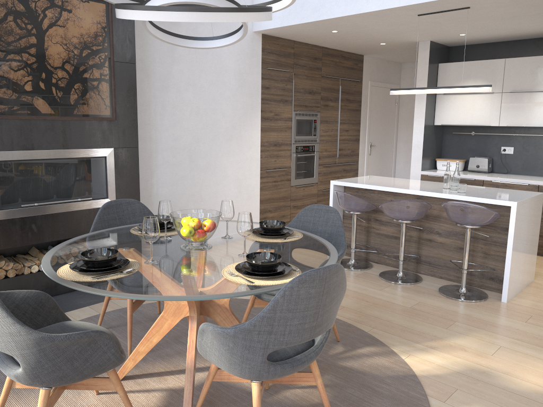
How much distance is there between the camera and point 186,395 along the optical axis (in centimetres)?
225

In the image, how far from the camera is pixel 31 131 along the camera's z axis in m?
3.60

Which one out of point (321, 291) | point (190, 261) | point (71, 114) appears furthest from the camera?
point (71, 114)

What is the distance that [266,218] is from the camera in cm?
612

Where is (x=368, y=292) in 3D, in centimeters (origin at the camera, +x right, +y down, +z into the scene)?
(85, 78, 409)

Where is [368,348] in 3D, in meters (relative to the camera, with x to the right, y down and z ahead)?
(0.63, 0.94, 3.05)

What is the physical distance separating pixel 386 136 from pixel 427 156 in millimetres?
1862

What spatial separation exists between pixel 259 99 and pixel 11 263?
3.32 meters

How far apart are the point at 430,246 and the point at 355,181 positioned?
1.01 meters

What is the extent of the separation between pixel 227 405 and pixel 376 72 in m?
6.35

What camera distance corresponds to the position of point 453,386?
2.64m

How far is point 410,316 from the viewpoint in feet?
11.8

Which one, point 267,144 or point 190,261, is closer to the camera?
point 190,261

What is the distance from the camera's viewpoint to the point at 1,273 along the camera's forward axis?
3578 millimetres

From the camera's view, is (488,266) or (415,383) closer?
(415,383)

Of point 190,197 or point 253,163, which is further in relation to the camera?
point 253,163

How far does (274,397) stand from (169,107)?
3.27 meters

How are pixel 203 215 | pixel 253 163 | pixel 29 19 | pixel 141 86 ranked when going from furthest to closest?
pixel 253 163 > pixel 141 86 > pixel 29 19 > pixel 203 215

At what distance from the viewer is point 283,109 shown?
6.10 meters

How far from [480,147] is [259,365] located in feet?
17.6

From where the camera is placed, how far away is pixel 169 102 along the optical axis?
483 centimetres

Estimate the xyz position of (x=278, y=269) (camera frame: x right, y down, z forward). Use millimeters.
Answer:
(30, 297, 2118)

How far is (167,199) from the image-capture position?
4.96m
